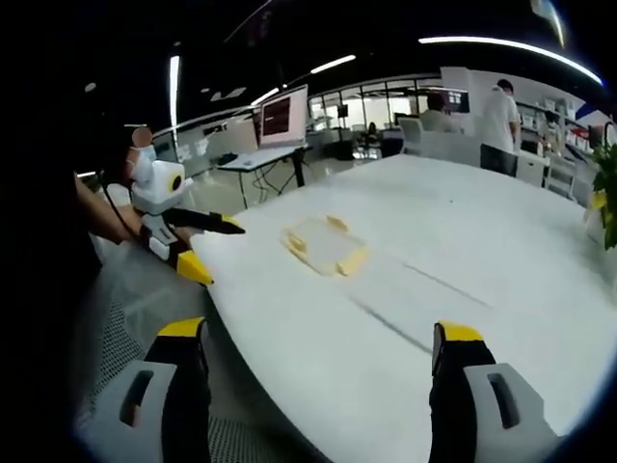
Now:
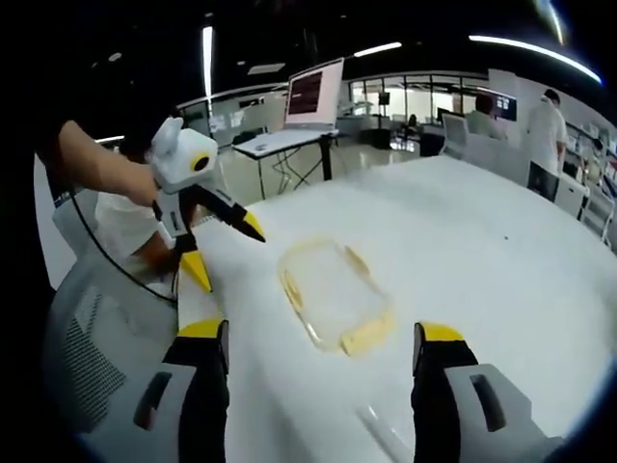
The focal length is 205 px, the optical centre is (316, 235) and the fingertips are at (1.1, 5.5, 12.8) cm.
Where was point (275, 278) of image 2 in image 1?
[277, 248]
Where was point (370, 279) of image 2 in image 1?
[350, 234]
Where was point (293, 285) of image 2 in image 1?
[297, 239]
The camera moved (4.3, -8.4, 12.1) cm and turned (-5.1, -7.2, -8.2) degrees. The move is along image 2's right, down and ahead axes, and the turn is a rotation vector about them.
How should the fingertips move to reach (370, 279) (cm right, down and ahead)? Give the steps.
In image 1: (350, 234)
Lens distortion: small
With the camera's turn undone = (350, 234) rotated by (5.1, 7.2, 8.2) degrees = (378, 222)
Shift in y = 222 − 279 = -57 px
Pixels from centre = 222 − 235 = -13 px
Depth = (focal length × move down − pixels from centre × move ahead) / shift = (205 × (-8.4) − (-13) × 12.1) / (-57) = (-1722 − (-157.3)) / (-57) = -1564.7 / (-57) = 27.5 cm
Right of the camera ≈ 7.5 cm
Down from the camera ≈ 6.2 cm
From the fingertips = (right, down, depth) − fingertips = (7.5, 6.2, 27.5) − (1.1, 5.5, 12.8) = (6.4, 0.7, 14.7) cm
Between the fingers? no
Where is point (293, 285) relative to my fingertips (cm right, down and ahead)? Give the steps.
In image 1: (297, 239)
Lens distortion: small
With the camera's turn undone = (297, 239) rotated by (5.1, 7.2, 8.2) degrees = (324, 220)
Shift in y = 220 − 285 = -65 px
Pixels from centre = 220 − 235 = -15 px
Depth = (focal length × move down − pixels from centre × move ahead) / shift = (205 × (-8.4) − (-15) × 12.1) / (-65) = (-1722 − (-181.5)) / (-65) = -1540.5 / (-65) = 23.7 cm
Right of the camera = (x − centre x) × depth / focal length = (293 − 316) × 23.7 / 205 = -2.7 cm
Down from the camera = (y − centre y) × depth / focal length = (285 − 235) × 23.7 / 205 = 5.8 cm
From the fingertips = (right, down, depth) − fingertips = (-2.7, 5.8, 23.7) − (1.1, 5.5, 12.8) = (-3.8, 0.3, 10.9) cm
Between the fingers? no
